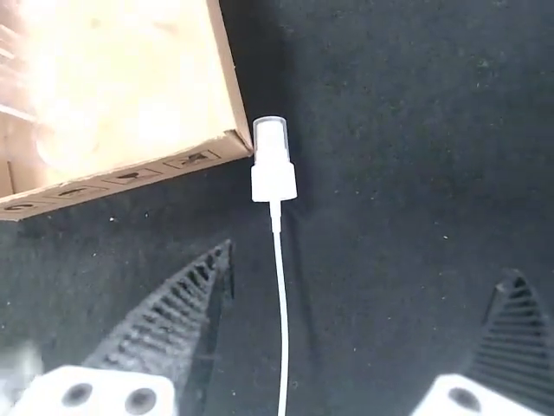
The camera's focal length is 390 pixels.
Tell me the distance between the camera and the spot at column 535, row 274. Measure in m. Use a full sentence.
The distance from the camera to the spot at column 535, row 274 is 0.188 metres.
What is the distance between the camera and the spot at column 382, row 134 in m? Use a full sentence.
The z-distance from the camera to the spot at column 382, row 134 is 0.203 metres.
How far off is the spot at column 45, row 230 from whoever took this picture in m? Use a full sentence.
Measured from the camera, the spot at column 45, row 230 is 0.232 metres away.
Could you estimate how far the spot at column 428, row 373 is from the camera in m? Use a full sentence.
From the viewpoint of this photo, the spot at column 428, row 373 is 0.193 metres away.
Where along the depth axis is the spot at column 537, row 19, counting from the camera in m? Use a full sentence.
The z-distance from the camera to the spot at column 537, row 19 is 0.194 metres.
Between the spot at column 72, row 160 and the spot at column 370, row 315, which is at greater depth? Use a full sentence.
From the camera's viewpoint, the farther of the spot at column 72, row 160 and the spot at column 370, row 315 is the spot at column 72, row 160.
